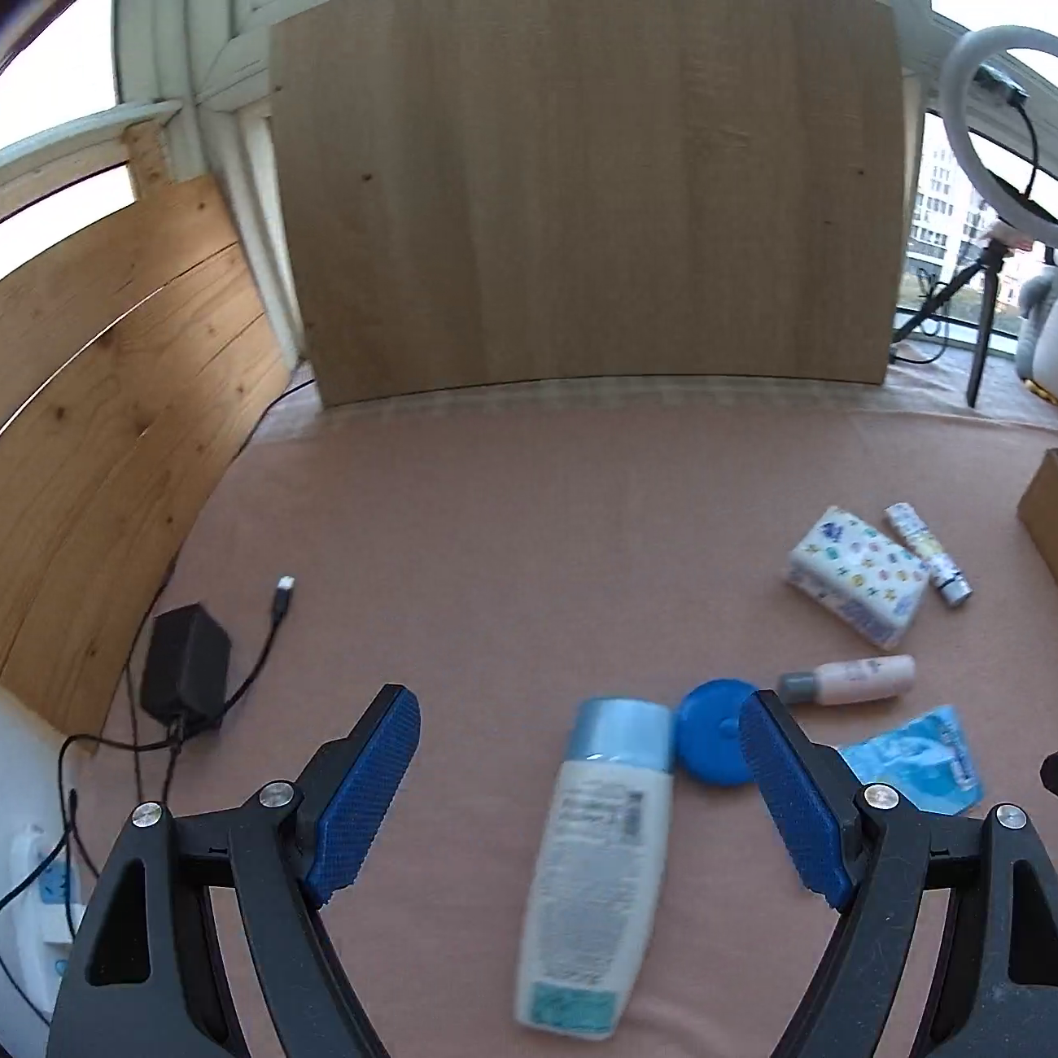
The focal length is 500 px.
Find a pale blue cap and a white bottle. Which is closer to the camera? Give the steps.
Pale blue cap: at (633, 732), depth ~ 19.0 cm
White bottle: at (597, 880), depth ~ 15.4 cm
Depths: 15.4 < 19.0
Closer: white bottle
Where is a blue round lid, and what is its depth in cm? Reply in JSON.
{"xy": [710, 754], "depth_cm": 19.6}
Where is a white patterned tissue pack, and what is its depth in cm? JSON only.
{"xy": [845, 563], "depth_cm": 23.8}
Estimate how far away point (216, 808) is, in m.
0.19
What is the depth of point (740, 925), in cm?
15.6
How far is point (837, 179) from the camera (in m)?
0.29
